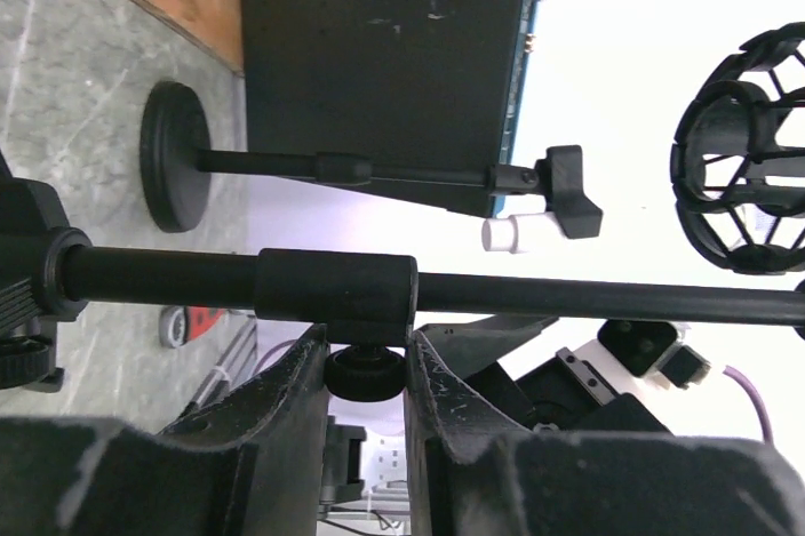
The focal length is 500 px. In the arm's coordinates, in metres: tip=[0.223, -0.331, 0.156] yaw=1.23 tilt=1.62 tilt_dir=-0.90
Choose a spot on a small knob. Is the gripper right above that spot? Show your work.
Small knob: at (366, 375)
Where the gripper would land: left of the image
Error right in the image ≈ 0.022 m
Error up in the image ≈ 0.010 m
Image right, in the arm's axes = (cos(yaw), sin(yaw)) = (cos(1.23), sin(1.23)) = (0.334, 0.942)
Image up, in the arm's axes = (-sin(yaw), cos(yaw)) = (-0.942, 0.334)
Move = error right · image right + error up · image up = 0.022 · (0.334, 0.942) + 0.010 · (-0.942, 0.334) = (-0.002, 0.024) m
Goal = tip + move = (0.223, -0.331) + (-0.002, 0.024) = (0.221, -0.307) m
Length of the move = √((-0.002)² + 0.024²) = 0.024 m
Lined up (within 0.02 m)? 0.024 ≥ 0.02, so no
